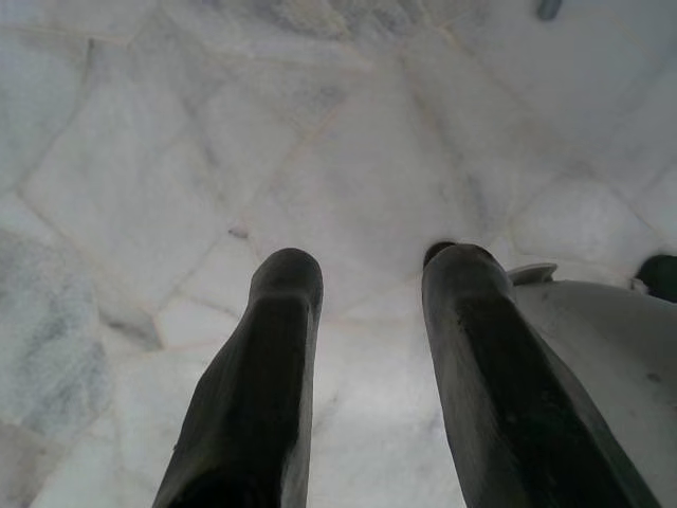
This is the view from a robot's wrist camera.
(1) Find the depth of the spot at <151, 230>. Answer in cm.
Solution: That's 64.9 centimetres.
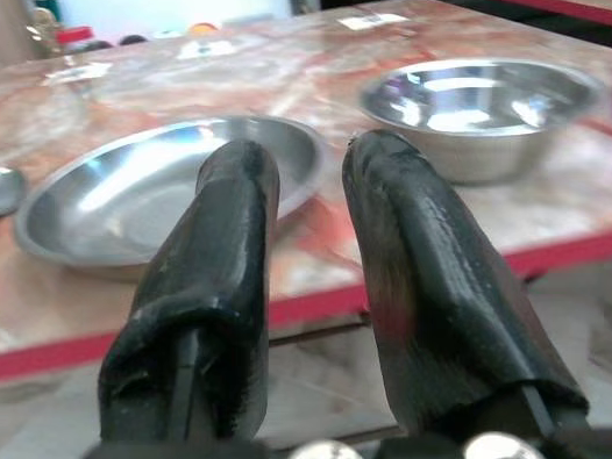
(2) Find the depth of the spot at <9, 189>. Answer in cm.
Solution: That's 34.3 centimetres.
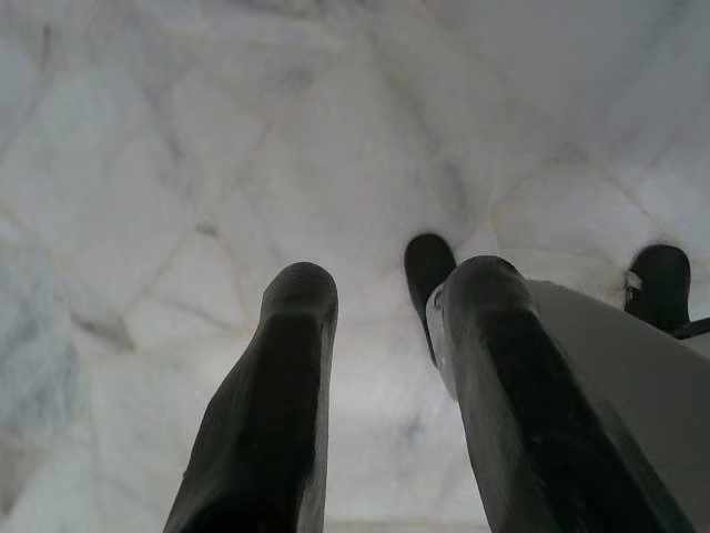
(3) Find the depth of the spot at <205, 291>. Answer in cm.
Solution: That's 64.0 centimetres.
